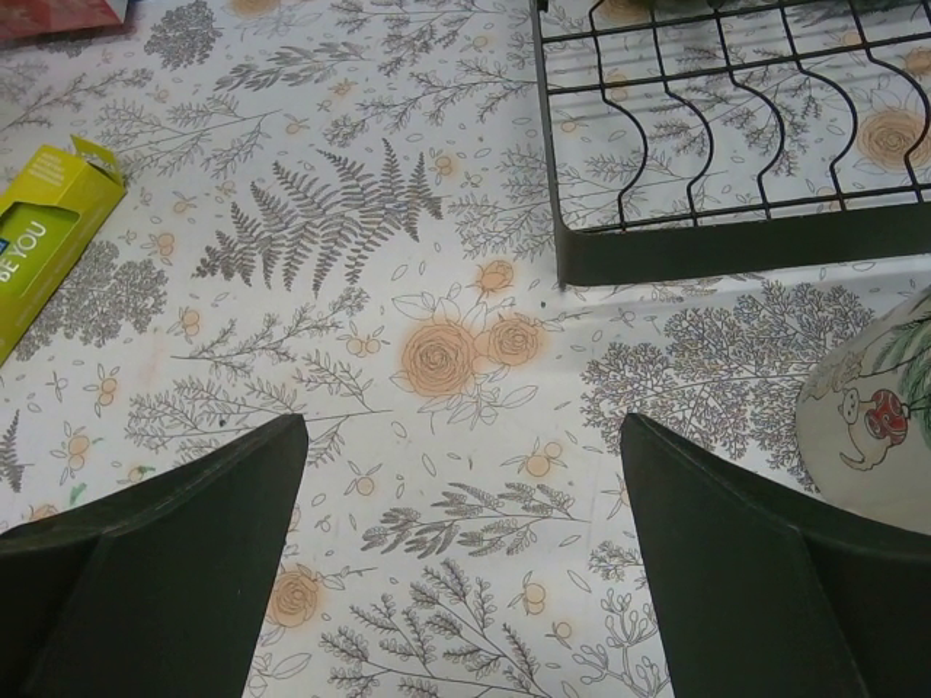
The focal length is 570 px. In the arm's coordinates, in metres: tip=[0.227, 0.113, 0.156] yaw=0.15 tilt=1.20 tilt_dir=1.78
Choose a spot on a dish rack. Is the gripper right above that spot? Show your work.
Dish rack: pixel (809, 86)
Spot straight below the gripper: (507, 484)
Gap right in the image ~ 0.179 m
Gap up in the image ~ 0.224 m
Image right, in the arm's axes = (cos(yaw), sin(yaw)) = (cos(0.15), sin(0.15)) = (0.989, 0.149)
Image up, in the arm's axes = (-sin(yaw), cos(yaw)) = (-0.149, 0.989)
Move = gap right * image right + gap up * image up = 0.179 * (0.989, 0.149) + 0.224 * (-0.149, 0.989) = (0.144, 0.248) m
Target = tip + move = (0.227, 0.113) + (0.144, 0.248) = (0.371, 0.361) m
Distance to move = sqrt(0.144**2 + 0.248**2) = 0.287 m
Lined up (within 0.02 m)? 0.287 >= 0.02, so no
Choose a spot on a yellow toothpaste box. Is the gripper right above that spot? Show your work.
Yellow toothpaste box: pixel (60, 199)
Spot straight below the gripper: (507, 484)
Gap right in the image ~ -0.262 m
Gap up in the image ~ 0.165 m
Image right, in the arm's axes = (cos(yaw), sin(yaw)) = (cos(0.15), sin(0.15)) = (0.989, 0.149)
Image up, in the arm's axes = (-sin(yaw), cos(yaw)) = (-0.149, 0.989)
Move = gap right * image right + gap up * image up = -0.262 * (0.989, 0.149) + 0.165 * (-0.149, 0.989) = (-0.284, 0.124) m
Target = tip + move = (0.227, 0.113) + (-0.284, 0.124) = (-0.057, 0.237) m
Distance to move = sqrt((-0.284)**2 + 0.124**2) = 0.310 m
Lined up (within 0.02 m)? 0.310 >= 0.02, so no
